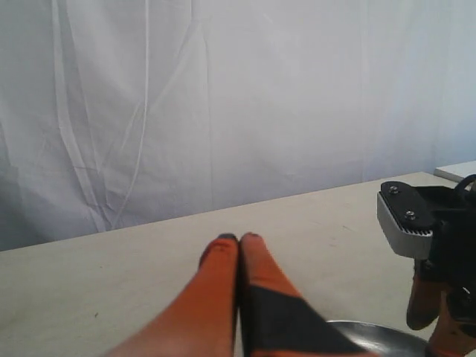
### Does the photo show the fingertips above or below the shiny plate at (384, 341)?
Above

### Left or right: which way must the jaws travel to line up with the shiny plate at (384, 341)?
Right

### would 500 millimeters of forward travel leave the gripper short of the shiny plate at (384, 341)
No

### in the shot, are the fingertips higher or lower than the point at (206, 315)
Higher

